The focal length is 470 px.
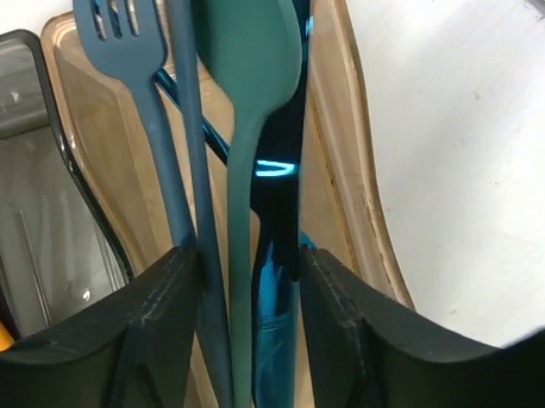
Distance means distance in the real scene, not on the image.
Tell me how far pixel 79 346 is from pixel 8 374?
3.1 cm

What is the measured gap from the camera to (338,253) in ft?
0.61

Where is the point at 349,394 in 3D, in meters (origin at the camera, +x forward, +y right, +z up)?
(0.080, 0.013, -0.032)

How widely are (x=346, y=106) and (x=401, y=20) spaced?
0.04 meters

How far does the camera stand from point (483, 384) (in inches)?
1.65

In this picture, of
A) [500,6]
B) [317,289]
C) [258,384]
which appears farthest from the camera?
[500,6]

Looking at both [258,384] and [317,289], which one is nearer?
[317,289]

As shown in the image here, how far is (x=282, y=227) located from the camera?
0.14 meters

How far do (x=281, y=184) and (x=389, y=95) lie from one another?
0.08 metres

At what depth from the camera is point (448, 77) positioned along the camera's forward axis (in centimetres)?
18.4

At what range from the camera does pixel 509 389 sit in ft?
0.12

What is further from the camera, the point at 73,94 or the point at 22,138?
the point at 22,138

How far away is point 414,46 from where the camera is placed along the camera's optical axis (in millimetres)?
184

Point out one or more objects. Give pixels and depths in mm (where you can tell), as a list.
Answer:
- teal spoon (243,63): 113 mm
- clear holder (348,123)
- slate fork (116,16): 111 mm

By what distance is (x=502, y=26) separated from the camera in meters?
0.18

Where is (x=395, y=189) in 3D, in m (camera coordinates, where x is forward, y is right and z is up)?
(0.186, 0.048, 0.006)

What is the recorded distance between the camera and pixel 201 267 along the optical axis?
139 mm

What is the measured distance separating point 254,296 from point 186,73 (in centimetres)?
6.9
